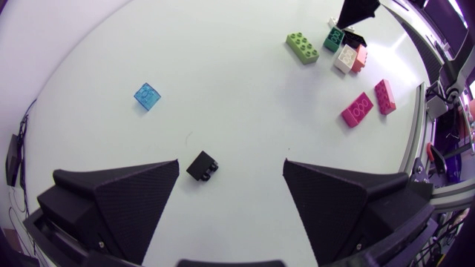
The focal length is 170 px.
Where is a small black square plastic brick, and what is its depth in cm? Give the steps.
Location: (202, 166)
Edges: (194, 178), (211, 157)
Size in the image = √((211 - 194)² + (178 - 157)²) = 27 px
True size ≈ 3.1 cm
Depth = focal length × true size / size in the image = 170 × 3.1 / 27 = 19.5 cm
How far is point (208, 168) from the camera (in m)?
0.185
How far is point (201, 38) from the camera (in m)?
0.296
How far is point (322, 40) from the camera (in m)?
0.286
